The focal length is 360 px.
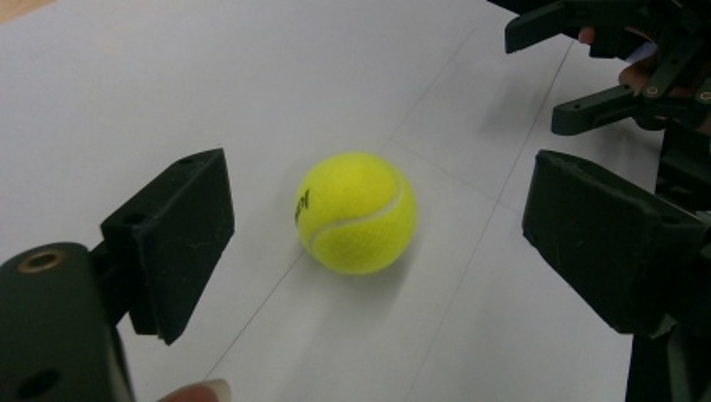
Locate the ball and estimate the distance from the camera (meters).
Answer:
[356,211], 0.171 meters

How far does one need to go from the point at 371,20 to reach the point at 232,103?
0.173m

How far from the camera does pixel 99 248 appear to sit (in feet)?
0.230

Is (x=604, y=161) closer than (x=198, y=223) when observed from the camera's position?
No

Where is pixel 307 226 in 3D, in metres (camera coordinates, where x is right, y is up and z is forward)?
(-0.023, -0.013, 0.182)

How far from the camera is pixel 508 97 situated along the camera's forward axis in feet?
1.078

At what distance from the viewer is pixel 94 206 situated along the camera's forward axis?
0.700ft

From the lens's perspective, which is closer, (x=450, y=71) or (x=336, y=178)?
(x=336, y=178)

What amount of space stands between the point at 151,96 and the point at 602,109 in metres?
0.298

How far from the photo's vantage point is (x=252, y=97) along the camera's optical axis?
278mm

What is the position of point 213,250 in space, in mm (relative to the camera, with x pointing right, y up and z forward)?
(-35, -13, 91)

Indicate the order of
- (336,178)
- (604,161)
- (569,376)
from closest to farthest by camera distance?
1. (336,178)
2. (569,376)
3. (604,161)

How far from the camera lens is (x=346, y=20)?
35.1 cm

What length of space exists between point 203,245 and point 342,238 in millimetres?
93

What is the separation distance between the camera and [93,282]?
6.0 cm

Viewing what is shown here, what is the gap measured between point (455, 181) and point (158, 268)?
0.751 ft

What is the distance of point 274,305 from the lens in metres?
0.201

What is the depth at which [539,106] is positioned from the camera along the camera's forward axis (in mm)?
328
